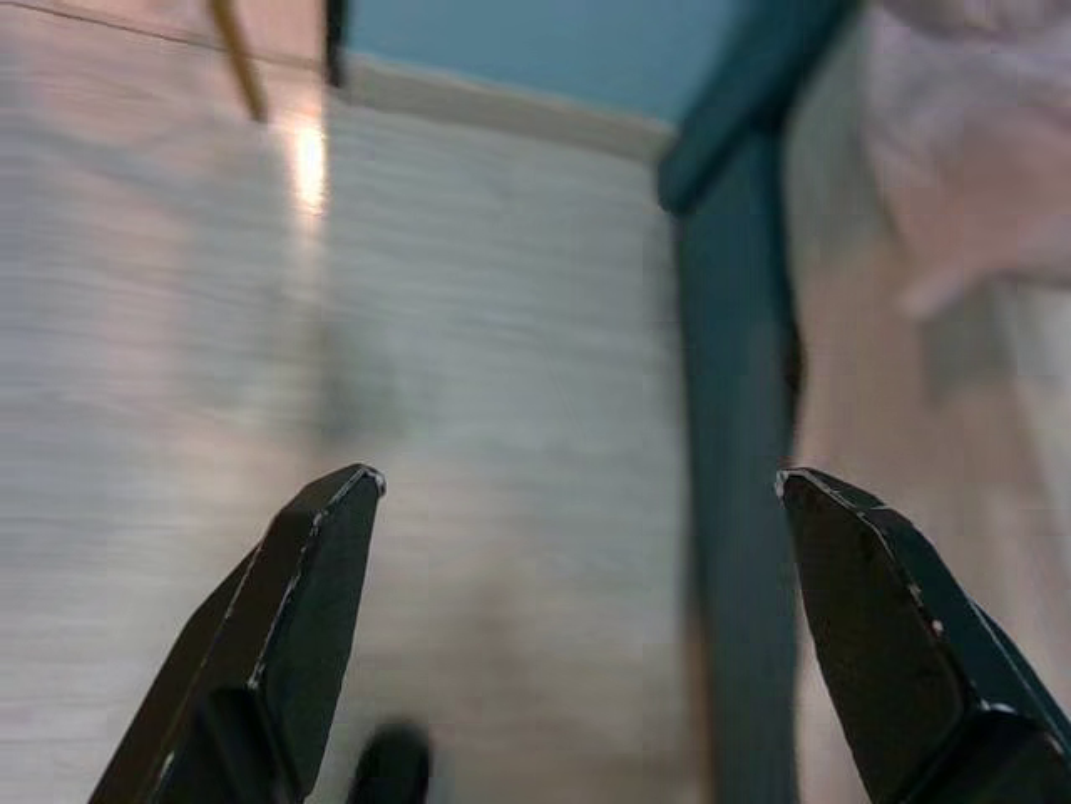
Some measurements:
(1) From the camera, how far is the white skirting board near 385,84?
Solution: about 84.1 cm
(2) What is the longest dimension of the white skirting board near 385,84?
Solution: about 41.2 cm
